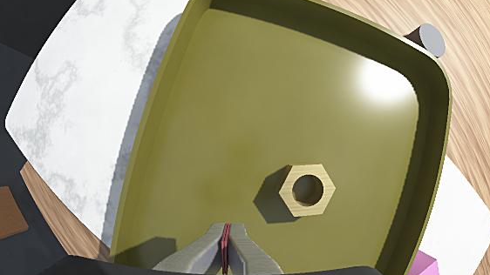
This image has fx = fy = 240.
Is the pointing axis of your fingers within 1.4 inches of the nut? (Y/N)
Answer: N
How far ahead of the fingertips is the cylinder, measured along the gripper's pointing direction? Tell me briefly.
Answer: 1.8 inches more.
How much should the hand move up or down, in its own frame, to line up with the cylinder? Tell me briefly.
Answer: 6.2 inches up.
How far should you strafe to line up with the cylinder? Tell me briefly.
Answer: Best guess: 7.6 inches right.
How far should the end effector advance along its axis to be level with the nut? Answer in a sentence.
Answer: I'd say 1.9 inches.
